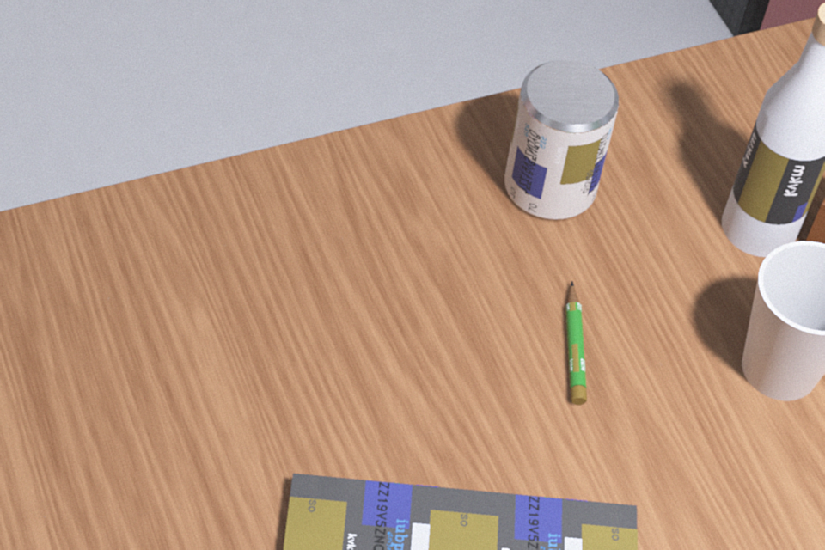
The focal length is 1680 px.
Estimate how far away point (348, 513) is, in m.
1.13
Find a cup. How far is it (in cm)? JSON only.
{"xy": [775, 339], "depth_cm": 117.1}
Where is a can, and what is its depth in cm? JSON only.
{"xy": [560, 138], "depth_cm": 123.9}
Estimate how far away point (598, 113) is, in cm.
124.0
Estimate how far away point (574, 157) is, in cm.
125.5
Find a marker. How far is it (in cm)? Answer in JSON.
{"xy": [576, 349], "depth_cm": 123.0}
